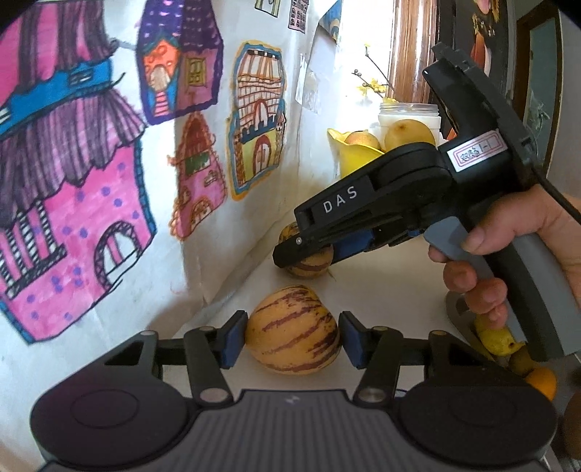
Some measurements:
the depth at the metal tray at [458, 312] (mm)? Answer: 193 millimetres.
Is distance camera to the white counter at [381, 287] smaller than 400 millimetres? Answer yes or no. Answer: Yes.
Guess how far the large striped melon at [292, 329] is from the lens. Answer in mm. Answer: 122 millimetres.
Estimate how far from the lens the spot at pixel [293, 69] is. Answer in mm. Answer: 187 millimetres.
